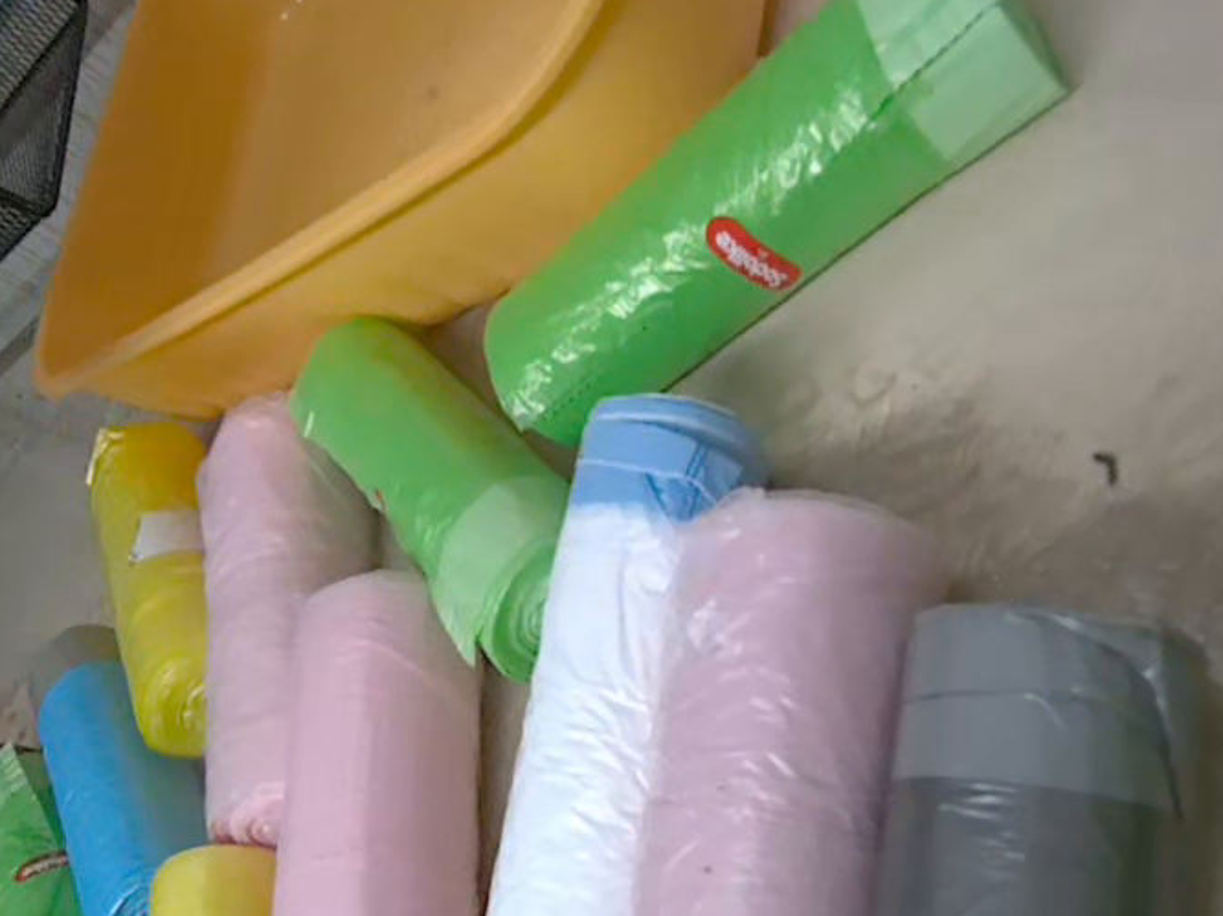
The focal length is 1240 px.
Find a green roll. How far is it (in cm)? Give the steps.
Position in the image: (915, 68)
Edges: (699, 123), (830, 262)
Span in pixels = √((830 - 699)² + (262 - 123)²) = 191 px
Actual span ≈ 4.3 cm
Depth = focal length × actual span / span in pixels = 1240 × 4.3 / 191 = 27.9 cm
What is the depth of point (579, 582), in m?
0.270
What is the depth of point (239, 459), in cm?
40.9
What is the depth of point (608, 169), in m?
0.324
